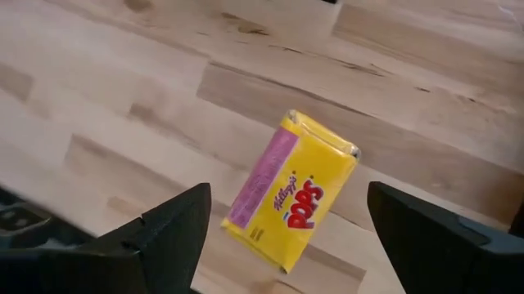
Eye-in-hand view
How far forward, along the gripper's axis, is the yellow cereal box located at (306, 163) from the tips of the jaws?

The yellow cereal box located at (306, 163) is 20 millimeters ahead.

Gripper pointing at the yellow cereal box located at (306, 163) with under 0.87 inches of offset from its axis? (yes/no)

Yes

